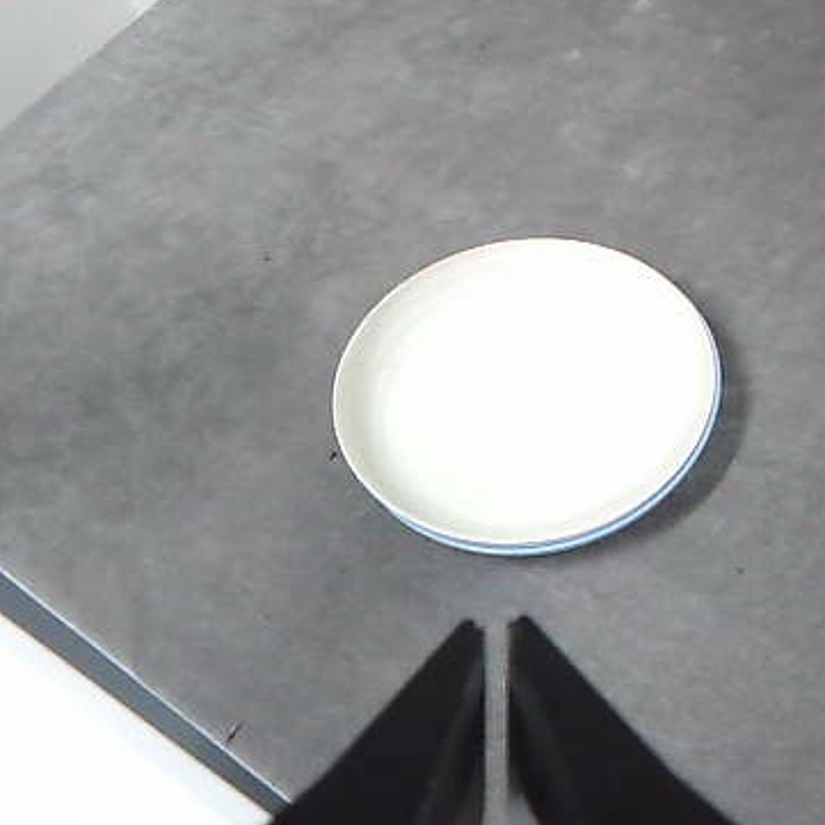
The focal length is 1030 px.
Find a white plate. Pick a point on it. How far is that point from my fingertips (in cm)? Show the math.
Where the fingertips would meet: pixel (499, 653), depth ≈ 12.3 cm
White plate: pixel (526, 396), depth ≈ 55.3 cm
Forward = object depth − fingertip depth = 55.3 − 12.3 = 43.0 cm
Right of the fingertips ≈ 1.8 cm
Down from the fingertips ≈ -3.5 cm
Distance = √(forward² + right² + down²) = √(43.0² + 1.8² + (-3.5)²) = 43.2 cm
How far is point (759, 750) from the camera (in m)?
0.43
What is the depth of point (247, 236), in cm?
69.7
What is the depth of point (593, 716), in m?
0.10
